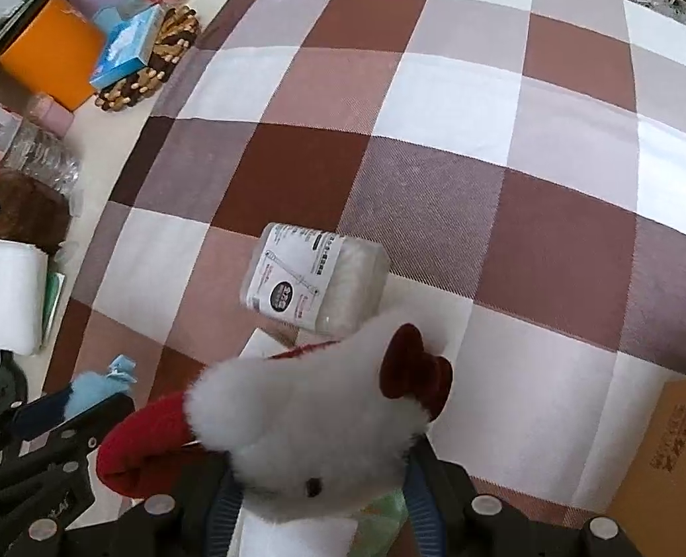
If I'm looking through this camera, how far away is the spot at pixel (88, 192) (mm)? about 351 mm
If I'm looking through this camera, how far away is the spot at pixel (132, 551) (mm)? about 55 mm
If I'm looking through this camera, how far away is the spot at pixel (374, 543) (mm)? about 173 mm
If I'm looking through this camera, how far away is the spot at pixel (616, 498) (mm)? about 190 mm
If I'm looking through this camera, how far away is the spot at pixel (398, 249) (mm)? about 278 mm
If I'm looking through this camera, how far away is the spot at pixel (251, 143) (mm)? about 322 mm
